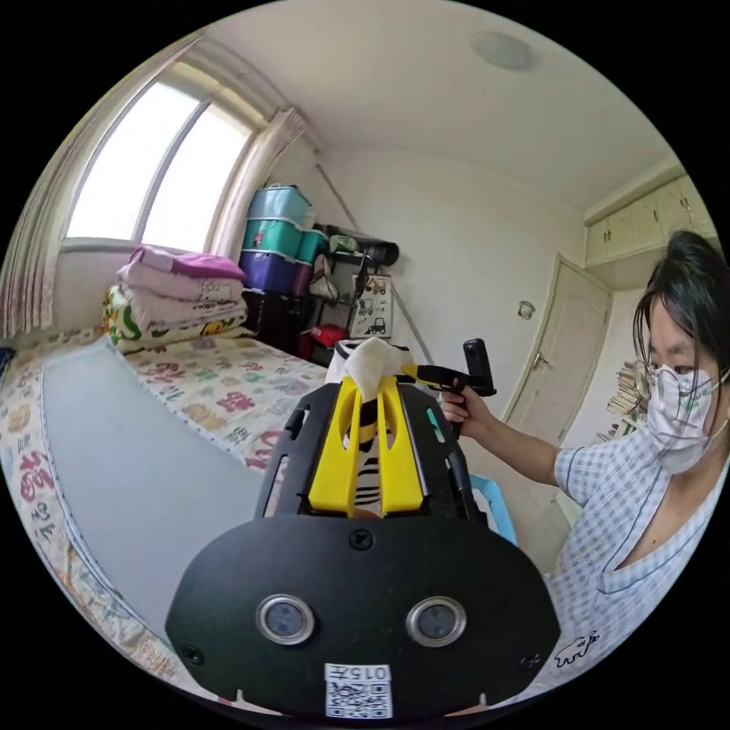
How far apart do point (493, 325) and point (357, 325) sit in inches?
58.66

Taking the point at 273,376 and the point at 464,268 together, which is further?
the point at 464,268

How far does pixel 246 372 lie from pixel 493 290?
2.382m

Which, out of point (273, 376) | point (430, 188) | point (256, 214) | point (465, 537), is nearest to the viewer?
point (465, 537)

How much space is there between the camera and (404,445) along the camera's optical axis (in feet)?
0.263

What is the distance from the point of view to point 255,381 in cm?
97.0

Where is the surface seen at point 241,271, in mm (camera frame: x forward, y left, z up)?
(1248, 877, 698)

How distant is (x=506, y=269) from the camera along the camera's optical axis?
1.878m

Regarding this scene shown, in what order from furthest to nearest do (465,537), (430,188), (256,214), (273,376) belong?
(430,188), (256,214), (273,376), (465,537)

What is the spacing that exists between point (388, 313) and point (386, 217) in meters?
1.106

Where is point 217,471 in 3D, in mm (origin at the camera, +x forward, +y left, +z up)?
(444, 395, -265)

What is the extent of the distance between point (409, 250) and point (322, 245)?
0.920m

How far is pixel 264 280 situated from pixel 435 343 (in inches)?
71.41

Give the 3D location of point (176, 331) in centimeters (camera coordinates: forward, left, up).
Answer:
(91.4, 108.4, 23.0)

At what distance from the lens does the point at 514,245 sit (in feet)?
5.835

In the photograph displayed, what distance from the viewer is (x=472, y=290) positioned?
2.027 m

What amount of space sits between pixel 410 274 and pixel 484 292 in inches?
32.55

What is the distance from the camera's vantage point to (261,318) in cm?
169.6

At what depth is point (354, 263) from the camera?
82.63 inches

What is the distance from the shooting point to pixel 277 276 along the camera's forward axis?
5.681 ft

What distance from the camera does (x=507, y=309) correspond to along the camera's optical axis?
1.984 meters

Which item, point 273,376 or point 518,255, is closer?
point 273,376

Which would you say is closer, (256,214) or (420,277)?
(256,214)
